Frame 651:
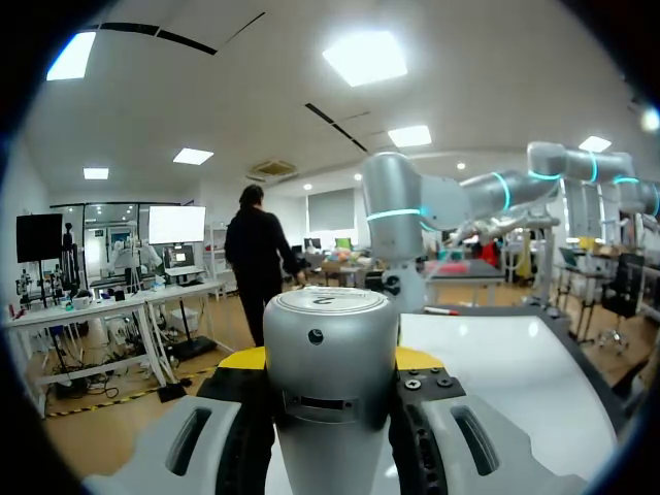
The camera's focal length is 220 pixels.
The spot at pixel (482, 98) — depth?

1.6 m.

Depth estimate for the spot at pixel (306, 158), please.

3.8 m.

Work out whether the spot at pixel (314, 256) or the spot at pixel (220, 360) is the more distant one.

The spot at pixel (314, 256).

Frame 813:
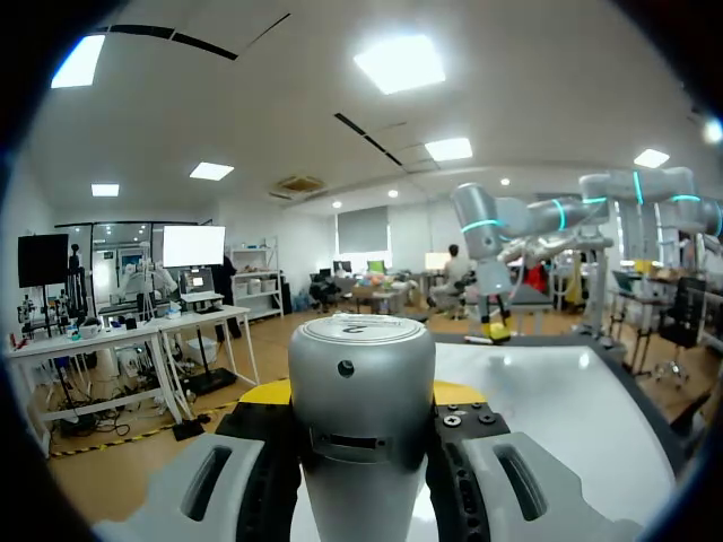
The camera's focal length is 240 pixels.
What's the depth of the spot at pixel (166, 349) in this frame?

1.1 m.

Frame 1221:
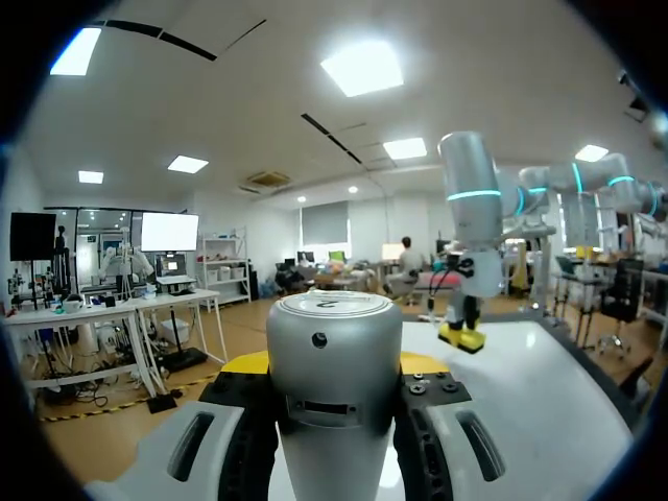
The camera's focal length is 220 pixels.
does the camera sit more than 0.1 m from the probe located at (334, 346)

No.

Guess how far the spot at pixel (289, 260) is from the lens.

5.9 m.

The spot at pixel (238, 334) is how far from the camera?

2.6 m.

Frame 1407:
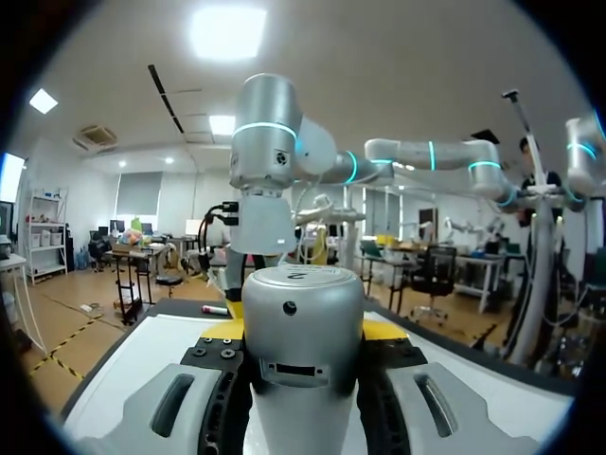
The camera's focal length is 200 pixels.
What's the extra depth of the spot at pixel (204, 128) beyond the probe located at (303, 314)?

2.6 m.

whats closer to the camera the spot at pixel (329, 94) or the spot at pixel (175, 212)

The spot at pixel (329, 94).

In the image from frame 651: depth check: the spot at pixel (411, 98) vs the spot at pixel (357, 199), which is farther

The spot at pixel (357, 199).

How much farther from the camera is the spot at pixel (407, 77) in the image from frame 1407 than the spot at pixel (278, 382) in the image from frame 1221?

1.4 m.

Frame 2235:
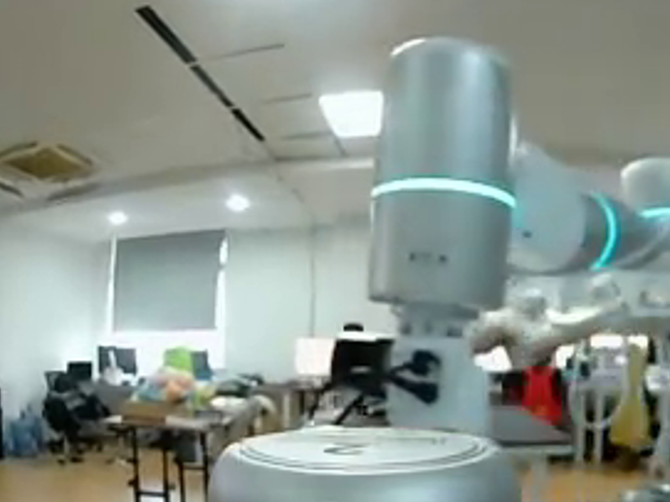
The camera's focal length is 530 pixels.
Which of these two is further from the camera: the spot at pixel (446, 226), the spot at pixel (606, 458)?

The spot at pixel (606, 458).

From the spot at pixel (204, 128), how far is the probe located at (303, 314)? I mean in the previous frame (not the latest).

3.6 m.

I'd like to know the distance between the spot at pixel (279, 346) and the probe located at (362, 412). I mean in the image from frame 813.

3.3 m.

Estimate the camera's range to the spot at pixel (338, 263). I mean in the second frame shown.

5.7 m.

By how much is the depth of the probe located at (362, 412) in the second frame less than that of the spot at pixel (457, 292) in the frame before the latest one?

2.7 m.

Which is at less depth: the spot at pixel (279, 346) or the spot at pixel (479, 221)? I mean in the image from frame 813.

The spot at pixel (479, 221).

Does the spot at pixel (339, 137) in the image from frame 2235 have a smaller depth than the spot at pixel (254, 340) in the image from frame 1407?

No.

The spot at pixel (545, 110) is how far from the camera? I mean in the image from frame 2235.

3.3 m.

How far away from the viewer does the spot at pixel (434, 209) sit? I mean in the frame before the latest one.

4.9 m.

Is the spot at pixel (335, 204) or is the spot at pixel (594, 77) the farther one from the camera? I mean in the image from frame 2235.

The spot at pixel (335, 204).

